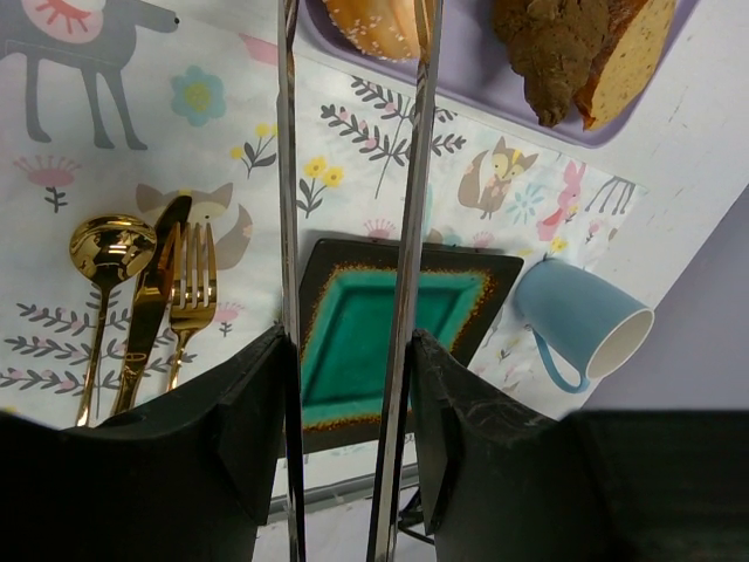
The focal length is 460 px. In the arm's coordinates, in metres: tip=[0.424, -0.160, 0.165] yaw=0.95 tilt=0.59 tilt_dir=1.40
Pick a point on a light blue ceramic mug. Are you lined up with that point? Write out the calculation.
Light blue ceramic mug: pixel (593, 324)
Where the gripper would land: (218, 176)
Offset right in the image ~ 0.268 m
Offset up in the image ~ -0.162 m
Image right, in the arm's axes = (cos(yaw), sin(yaw)) = (cos(0.95), sin(0.95)) = (0.582, 0.813)
Image up, in the arm's axes = (-sin(yaw), cos(yaw)) = (-0.813, 0.582)
Move = offset right * image right + offset up * image up = 0.268 * (0.582, 0.813) + (-0.162) * (-0.813, 0.582) = (0.288, 0.124) m
Goal = tip + move = (0.424, -0.160) + (0.288, 0.124) = (0.712, -0.036) m
Distance to move = sqrt(0.288**2 + 0.124**2) = 0.314 m
Lined up (within 0.02 m)? 0.314 >= 0.02, so no
